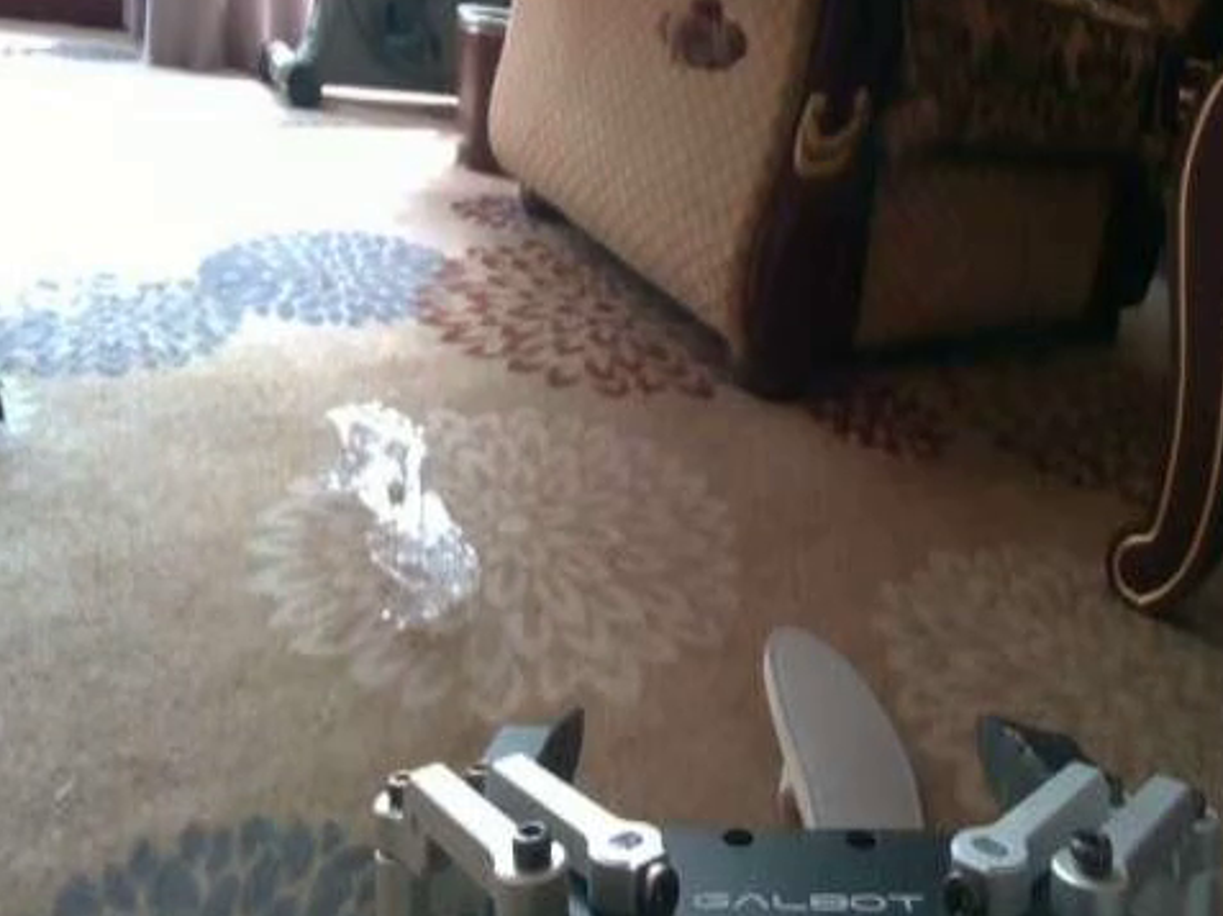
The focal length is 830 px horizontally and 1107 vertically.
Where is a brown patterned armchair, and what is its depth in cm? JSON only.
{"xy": [867, 129], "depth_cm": 105.7}
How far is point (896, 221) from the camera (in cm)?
116.3
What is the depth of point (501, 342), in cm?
112.2
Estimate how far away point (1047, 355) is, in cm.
146.6
